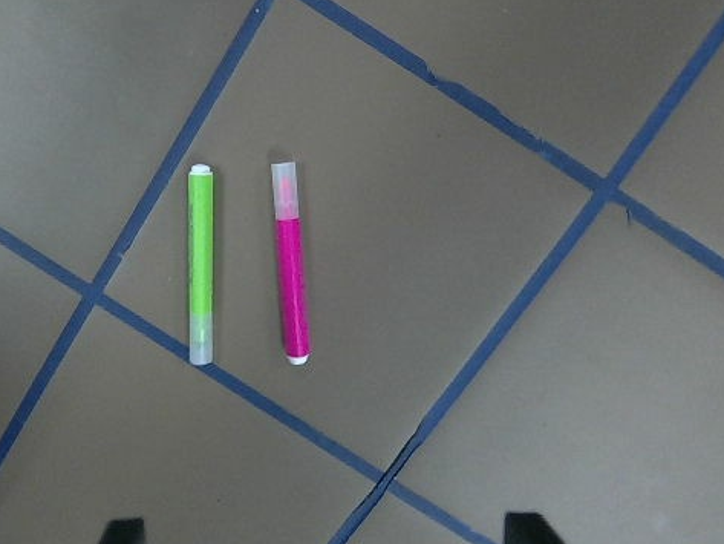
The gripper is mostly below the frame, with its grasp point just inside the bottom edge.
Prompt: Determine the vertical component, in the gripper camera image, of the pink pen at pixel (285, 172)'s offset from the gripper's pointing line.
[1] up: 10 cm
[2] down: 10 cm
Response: [1] up: 10 cm

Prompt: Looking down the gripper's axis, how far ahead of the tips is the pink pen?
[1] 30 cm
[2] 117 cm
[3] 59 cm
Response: [1] 30 cm

